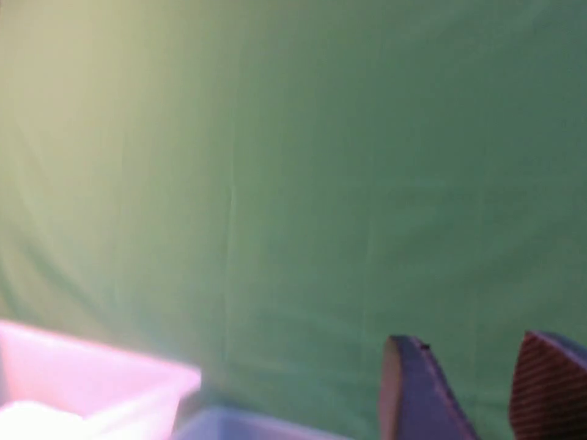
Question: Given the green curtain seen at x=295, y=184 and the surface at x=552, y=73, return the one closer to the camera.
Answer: the surface at x=552, y=73

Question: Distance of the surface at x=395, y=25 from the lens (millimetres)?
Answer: 683 millimetres

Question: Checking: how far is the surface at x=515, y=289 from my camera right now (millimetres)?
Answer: 620 millimetres

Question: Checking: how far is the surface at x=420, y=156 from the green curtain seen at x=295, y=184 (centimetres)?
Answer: 15.9 centimetres

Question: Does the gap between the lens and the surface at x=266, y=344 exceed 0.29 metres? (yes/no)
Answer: yes

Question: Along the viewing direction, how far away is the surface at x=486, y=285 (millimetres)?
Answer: 631 millimetres

